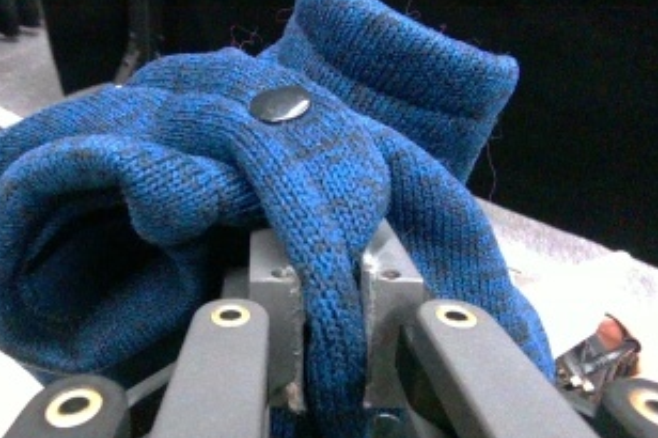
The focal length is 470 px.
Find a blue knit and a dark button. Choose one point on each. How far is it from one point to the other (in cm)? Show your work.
Blue knit: pixel (248, 191), depth ≈ 9.2 cm
Dark button: pixel (280, 105), depth ≈ 9.5 cm
Difference in the image plane ≈ 1.9 cm
Depth difference = 9.5 − 9.2 = 0.3 cm
Total distance = √(difference in the image plane² + depth difference²) = √(1.9² + 0.3²) = 1.9 cm
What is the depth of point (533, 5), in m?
0.835
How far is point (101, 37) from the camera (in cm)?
153.0
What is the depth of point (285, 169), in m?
0.087
